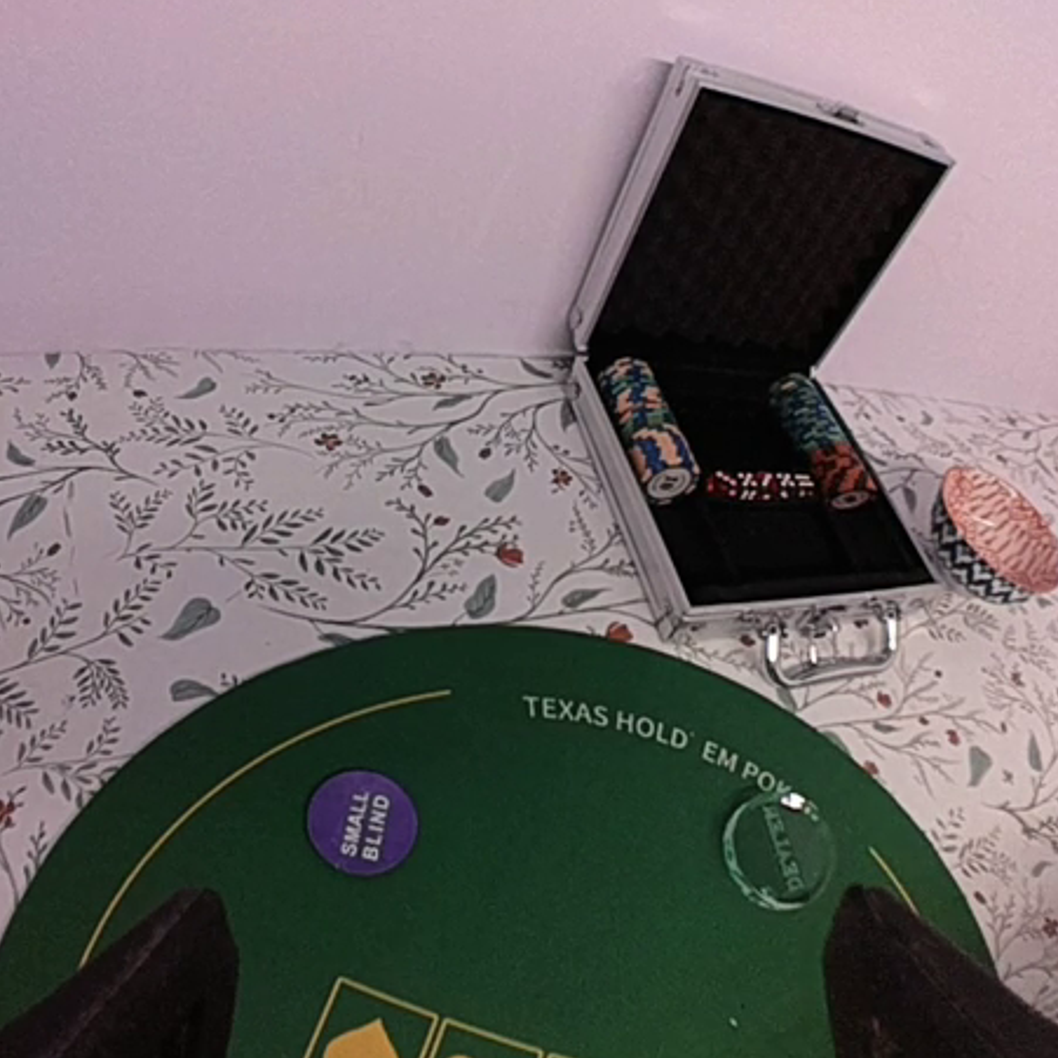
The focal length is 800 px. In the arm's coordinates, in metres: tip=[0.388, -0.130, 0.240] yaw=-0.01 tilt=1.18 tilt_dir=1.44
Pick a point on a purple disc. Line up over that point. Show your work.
Purple disc: pixel (360, 819)
Going straight down, the gripper lands at: (372, 1048)
Gap right in the image ≈ -0.012 m
Gap up in the image ≈ 0.096 m
Image right, in the arm's axes = (cos(yaw), sin(yaw)) = (cos(-0.01), sin(-0.01)) = (1.000, -0.010)
Image up, in the arm's axes = (-sin(yaw), cos(yaw)) = (0.010, 1.000)
Move = gap right * image right + gap up * image up = -0.012 * (1.000, -0.010) + 0.096 * (0.010, 1.000) = (-0.011, 0.096) m
Goal = tip + move = (0.388, -0.130) + (-0.011, 0.096) = (0.377, -0.034) m
Length of the move = sqrt((-0.011)^2 + 0.096^2) = 0.097 m
Lined up to begin with (within 0.02 m)? 0.097 >= 0.02, so no
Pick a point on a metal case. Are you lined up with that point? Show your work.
Metal case: pixel (812, 632)
Going straight down, the gripper lands at: (372, 1048)
Gap right in the image ≈ 0.235 m
Gap up in the image ≈ 0.231 m
Image right, in the arm's axes = (cos(yaw), sin(yaw)) = (cos(-0.01), sin(-0.01)) = (1.000, -0.010)
Image up, in the arm's axes = (-sin(yaw), cos(yaw)) = (0.010, 1.000)
Move = gap right * image right + gap up * image up = 0.235 * (1.000, -0.010) + 0.231 * (0.010, 1.000) = (0.237, 0.229) m
Goal = tip + move = (0.388, -0.130) + (0.237, 0.229) = (0.625, 0.099) m
Length of the move = sqrt(0.237^2 + 0.229^2) = 0.330 m
Lined up (within 0.02 m)? 0.330 >= 0.02, so no
